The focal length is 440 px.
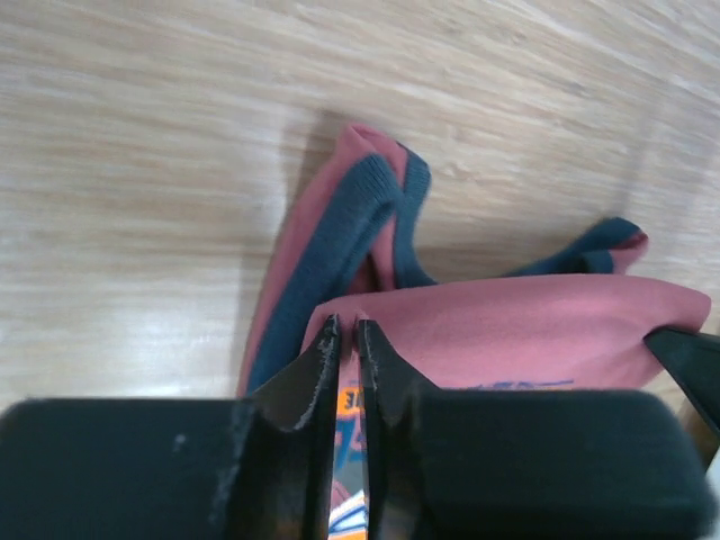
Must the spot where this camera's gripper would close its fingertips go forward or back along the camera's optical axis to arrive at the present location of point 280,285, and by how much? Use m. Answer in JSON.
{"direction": "forward", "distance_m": 0.027}

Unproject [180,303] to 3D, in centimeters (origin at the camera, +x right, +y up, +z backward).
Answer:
(-6.8, -1.2, -16.7)

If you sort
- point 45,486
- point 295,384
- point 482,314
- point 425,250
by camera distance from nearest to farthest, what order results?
point 45,486, point 295,384, point 482,314, point 425,250

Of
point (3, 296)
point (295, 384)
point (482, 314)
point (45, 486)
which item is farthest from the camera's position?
point (482, 314)

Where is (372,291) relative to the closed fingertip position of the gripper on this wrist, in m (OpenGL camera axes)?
(0.008, 0.010, -0.035)

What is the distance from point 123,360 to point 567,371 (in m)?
0.204

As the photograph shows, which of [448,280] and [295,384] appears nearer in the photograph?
[295,384]

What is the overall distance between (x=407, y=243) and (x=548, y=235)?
4.39 inches

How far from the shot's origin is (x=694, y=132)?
281mm

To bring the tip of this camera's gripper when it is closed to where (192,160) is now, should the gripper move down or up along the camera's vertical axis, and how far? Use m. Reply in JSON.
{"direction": "up", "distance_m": 0.057}

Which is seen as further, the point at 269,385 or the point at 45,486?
the point at 269,385

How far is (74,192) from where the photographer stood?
13.9 centimetres

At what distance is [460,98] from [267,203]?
0.316ft

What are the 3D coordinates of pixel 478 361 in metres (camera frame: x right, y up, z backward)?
(0.051, -0.038, -0.190)

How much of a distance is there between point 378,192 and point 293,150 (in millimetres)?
37

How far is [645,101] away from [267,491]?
11.50 inches

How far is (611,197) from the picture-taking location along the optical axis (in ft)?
0.869

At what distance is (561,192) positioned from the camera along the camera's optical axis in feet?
0.798

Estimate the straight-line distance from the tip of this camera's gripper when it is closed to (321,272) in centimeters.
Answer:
2.8

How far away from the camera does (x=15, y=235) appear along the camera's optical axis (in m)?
0.136

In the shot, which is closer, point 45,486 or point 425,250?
point 45,486

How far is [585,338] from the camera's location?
21.3cm

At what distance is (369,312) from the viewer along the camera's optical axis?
0.531 feet

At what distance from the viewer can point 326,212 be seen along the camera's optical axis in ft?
0.539

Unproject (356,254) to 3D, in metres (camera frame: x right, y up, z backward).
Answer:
(-0.002, 0.007, -0.171)

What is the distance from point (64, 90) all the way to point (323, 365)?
11.2 cm

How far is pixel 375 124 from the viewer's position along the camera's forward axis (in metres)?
0.178
